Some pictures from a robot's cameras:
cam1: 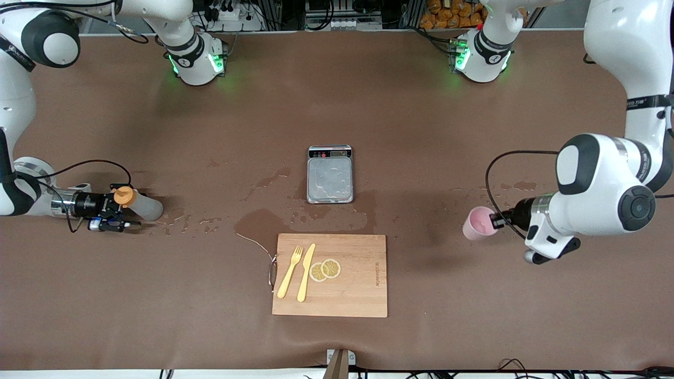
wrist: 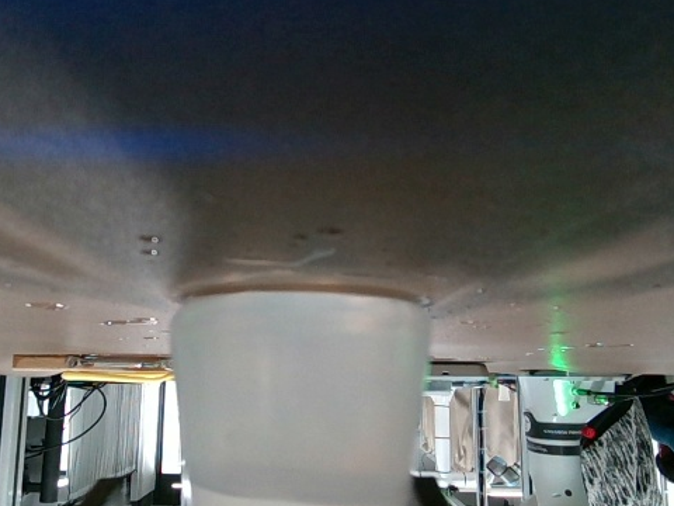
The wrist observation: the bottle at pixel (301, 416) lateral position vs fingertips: 0.010 m right
